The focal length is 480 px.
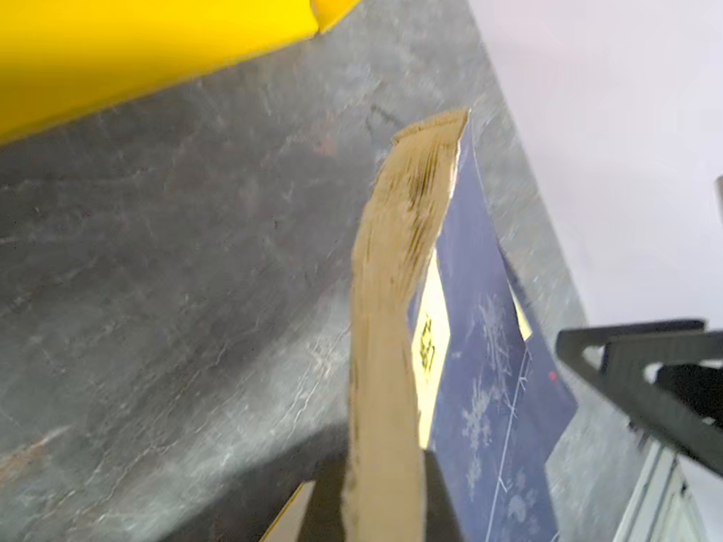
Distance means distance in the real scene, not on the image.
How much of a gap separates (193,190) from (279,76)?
11.2cm

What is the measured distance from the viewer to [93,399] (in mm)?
220

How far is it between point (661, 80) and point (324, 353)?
0.446 metres

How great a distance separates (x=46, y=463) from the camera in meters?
0.206

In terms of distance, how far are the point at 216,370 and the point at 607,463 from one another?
438 mm

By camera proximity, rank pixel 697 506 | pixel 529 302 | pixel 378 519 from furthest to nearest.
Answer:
pixel 697 506
pixel 529 302
pixel 378 519

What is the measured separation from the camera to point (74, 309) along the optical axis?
0.727 feet

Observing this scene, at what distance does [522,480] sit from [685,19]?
440mm

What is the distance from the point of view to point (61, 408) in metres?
0.213

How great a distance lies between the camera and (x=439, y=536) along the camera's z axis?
0.075m

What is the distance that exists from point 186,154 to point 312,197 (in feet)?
0.290

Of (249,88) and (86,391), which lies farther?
(249,88)

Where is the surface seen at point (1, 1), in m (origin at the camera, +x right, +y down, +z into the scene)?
(-0.166, -0.117, 0.210)

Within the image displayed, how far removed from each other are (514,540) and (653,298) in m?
0.333

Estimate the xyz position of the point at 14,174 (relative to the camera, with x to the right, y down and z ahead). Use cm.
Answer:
(-15.7, -4.2, 21.5)

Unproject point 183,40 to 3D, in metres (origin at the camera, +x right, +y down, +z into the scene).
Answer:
(-0.104, -0.128, 0.269)

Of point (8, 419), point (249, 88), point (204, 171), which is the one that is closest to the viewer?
point (8, 419)

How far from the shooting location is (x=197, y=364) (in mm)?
254

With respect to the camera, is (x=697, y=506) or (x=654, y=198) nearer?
(x=654, y=198)

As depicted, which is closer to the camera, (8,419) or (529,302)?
(8,419)

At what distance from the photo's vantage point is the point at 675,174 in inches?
19.54

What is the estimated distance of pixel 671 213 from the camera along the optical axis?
20.06 inches

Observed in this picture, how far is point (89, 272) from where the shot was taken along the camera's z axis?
0.749 ft
